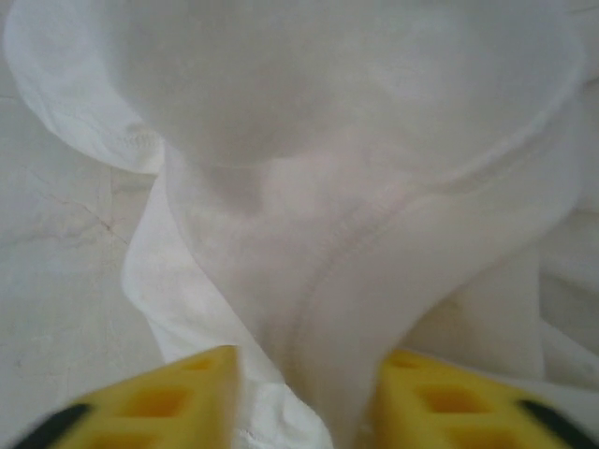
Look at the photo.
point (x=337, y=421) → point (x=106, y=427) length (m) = 0.052
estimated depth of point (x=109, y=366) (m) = 0.176
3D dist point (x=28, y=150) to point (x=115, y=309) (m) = 0.111
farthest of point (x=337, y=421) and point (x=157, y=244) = point (x=157, y=244)
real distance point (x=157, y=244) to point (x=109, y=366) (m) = 0.076
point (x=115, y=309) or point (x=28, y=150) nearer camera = point (x=115, y=309)
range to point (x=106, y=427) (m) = 0.058
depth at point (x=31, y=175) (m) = 0.206
